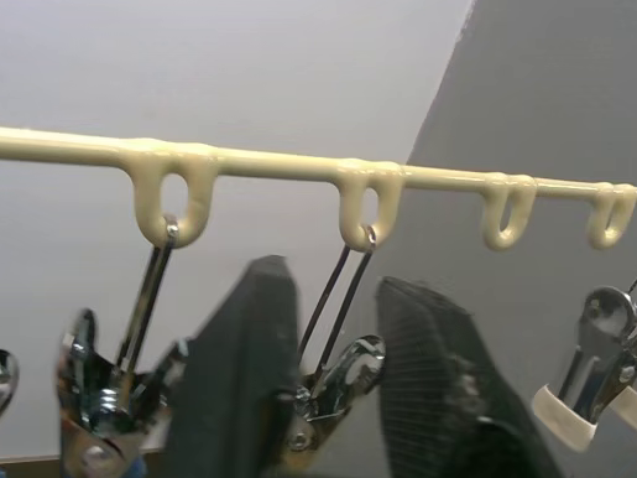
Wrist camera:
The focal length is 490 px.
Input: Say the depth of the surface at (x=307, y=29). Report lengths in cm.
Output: Approx. 77.9 centimeters.
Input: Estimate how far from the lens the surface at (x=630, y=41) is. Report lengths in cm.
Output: Approx. 62.9 centimeters.
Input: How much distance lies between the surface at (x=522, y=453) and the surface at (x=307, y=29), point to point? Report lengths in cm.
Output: Approx. 79.8 centimeters.
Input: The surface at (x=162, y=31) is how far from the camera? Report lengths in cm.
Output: Approx. 68.5 centimeters.
